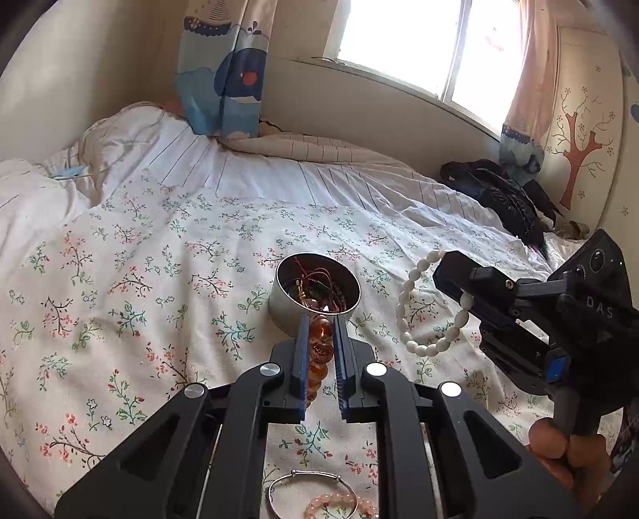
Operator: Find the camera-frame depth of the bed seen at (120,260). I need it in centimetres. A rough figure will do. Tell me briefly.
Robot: Roughly 27 cm.
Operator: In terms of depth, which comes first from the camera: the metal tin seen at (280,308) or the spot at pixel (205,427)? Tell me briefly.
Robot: The spot at pixel (205,427) is closer.
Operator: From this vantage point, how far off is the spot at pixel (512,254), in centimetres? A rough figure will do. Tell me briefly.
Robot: The spot at pixel (512,254) sits about 62 cm away.
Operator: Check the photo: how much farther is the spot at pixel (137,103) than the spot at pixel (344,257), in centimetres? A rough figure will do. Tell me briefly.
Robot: That's about 14 cm.
